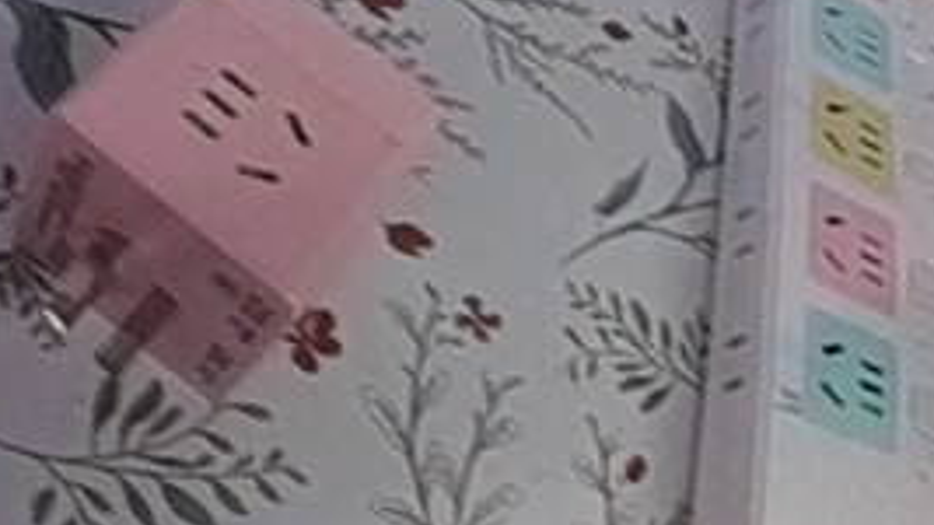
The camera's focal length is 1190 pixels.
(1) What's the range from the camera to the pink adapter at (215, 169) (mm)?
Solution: 213
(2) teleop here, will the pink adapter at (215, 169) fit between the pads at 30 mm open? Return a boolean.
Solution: False
